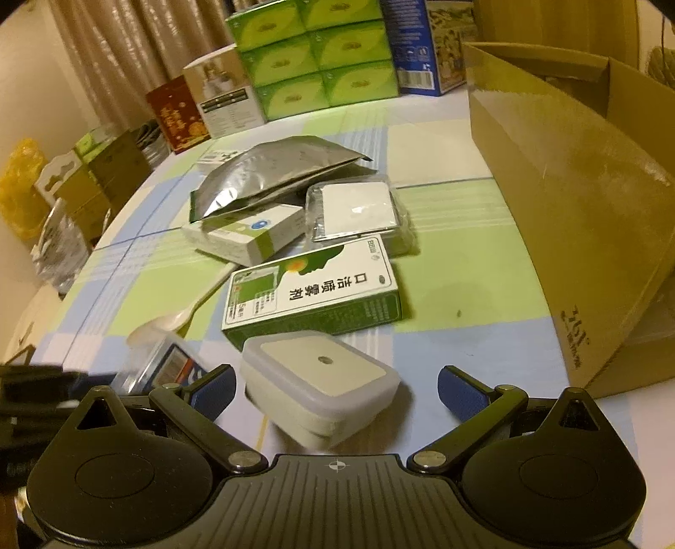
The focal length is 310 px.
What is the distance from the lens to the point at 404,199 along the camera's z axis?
27.6 cm

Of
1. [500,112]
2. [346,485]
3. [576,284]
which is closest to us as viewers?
[346,485]

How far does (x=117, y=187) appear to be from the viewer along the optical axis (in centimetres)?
94.0

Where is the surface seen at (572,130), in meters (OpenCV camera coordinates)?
(0.105, -0.072, 0.095)

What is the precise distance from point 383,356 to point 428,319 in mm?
37

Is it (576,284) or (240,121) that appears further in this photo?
(240,121)

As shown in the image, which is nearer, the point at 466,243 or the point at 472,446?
the point at 472,446

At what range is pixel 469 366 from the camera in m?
0.16

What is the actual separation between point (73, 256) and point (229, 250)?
1.01 m

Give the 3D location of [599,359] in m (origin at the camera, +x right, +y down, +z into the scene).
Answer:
(0.117, 0.029, 0.100)

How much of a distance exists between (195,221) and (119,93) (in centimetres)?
171.2

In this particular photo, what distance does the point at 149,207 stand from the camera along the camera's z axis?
0.43m

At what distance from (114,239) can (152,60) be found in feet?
4.29

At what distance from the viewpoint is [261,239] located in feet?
0.80

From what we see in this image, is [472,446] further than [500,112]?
No

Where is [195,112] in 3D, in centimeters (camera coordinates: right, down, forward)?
(-27.8, -36.1, 51.5)

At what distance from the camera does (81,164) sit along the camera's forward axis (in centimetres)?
100.0

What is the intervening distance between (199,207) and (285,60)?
36.2 centimetres

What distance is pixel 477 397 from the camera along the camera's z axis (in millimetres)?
94

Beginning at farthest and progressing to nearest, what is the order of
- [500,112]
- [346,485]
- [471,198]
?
[471,198] > [500,112] > [346,485]

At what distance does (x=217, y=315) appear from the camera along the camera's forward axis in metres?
0.24

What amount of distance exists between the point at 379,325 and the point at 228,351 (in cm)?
10.6

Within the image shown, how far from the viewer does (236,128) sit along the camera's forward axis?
537mm
